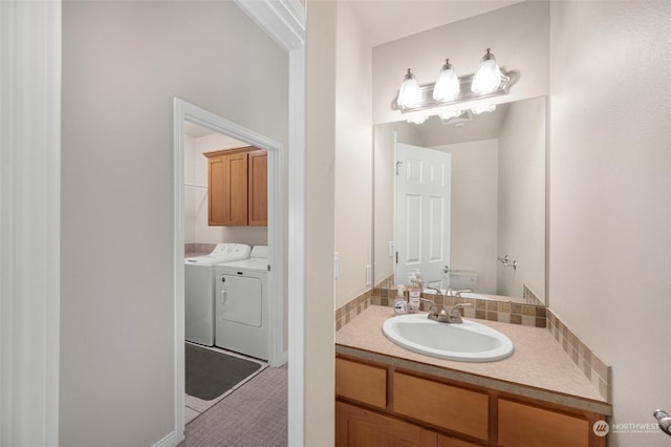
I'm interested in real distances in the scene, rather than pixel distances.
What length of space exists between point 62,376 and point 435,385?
141 centimetres

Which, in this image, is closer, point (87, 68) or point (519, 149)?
point (87, 68)

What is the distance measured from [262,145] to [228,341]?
5.80ft

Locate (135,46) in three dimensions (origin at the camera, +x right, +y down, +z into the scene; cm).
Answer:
(-93, -83, 130)

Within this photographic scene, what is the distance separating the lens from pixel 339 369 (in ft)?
4.01

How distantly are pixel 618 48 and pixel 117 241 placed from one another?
1.91 m

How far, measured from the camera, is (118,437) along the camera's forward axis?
1233 mm

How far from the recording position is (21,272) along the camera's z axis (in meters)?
0.31

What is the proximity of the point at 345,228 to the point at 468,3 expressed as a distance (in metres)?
1.30

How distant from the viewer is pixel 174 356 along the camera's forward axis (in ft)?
4.85

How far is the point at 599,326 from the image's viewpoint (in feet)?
2.91

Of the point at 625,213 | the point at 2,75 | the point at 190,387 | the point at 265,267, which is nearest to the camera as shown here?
the point at 2,75

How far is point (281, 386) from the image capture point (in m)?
2.05

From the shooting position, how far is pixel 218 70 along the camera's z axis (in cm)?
179

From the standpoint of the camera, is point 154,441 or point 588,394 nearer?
point 588,394

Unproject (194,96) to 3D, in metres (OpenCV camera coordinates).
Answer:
(-0.82, -0.74, 1.62)

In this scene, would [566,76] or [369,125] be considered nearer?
[566,76]

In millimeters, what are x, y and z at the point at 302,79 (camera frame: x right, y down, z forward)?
(-97, -423, 815)

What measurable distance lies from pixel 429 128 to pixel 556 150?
0.62 m

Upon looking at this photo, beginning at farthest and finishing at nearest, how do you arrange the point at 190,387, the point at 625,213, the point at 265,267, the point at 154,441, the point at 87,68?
the point at 265,267 → the point at 190,387 → the point at 154,441 → the point at 87,68 → the point at 625,213

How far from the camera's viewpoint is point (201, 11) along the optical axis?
1.65 m

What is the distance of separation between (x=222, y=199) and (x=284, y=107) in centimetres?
138

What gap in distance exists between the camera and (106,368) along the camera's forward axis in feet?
3.91
